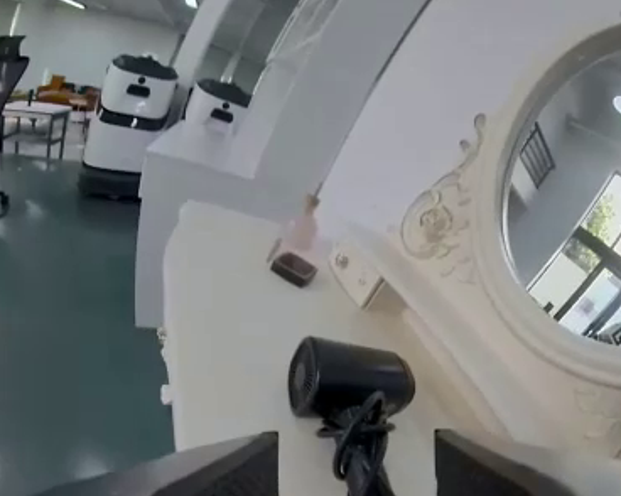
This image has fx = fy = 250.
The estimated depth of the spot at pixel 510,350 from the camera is 29.0 cm.
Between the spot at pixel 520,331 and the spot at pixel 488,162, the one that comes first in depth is the spot at pixel 520,331.
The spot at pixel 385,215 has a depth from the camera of 64.3 cm.
